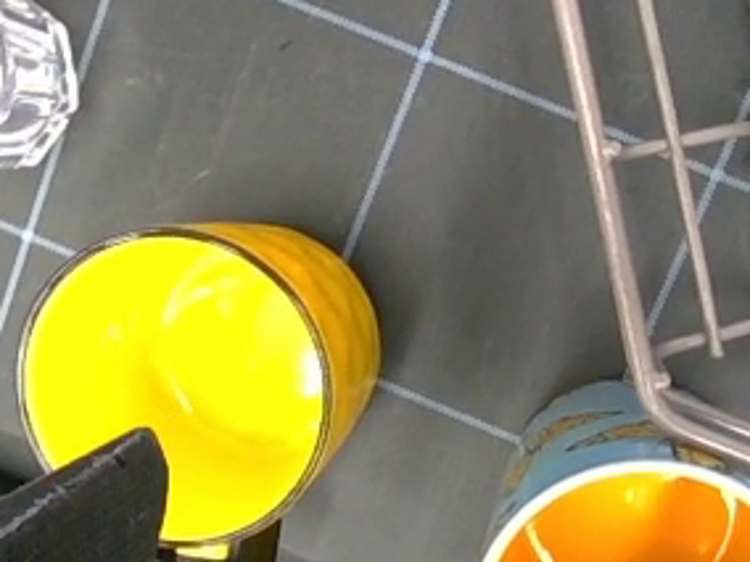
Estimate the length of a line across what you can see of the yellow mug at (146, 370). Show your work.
Physical size ≈ 8.9 cm
Endpoints: (32, 308), (323, 468)
Size in pixels = √((323 - 32)² + (468 - 308)²) = 332 px
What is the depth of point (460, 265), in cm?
35.1
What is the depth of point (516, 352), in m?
0.353
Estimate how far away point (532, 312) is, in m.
0.351
